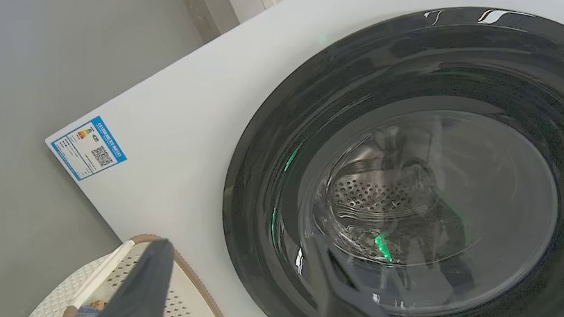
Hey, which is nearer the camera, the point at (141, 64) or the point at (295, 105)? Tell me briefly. The point at (295, 105).
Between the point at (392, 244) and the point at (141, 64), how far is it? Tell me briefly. 58.1 centimetres or so.
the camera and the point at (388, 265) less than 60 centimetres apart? yes
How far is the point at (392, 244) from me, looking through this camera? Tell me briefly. About 47.9 centimetres from the camera.
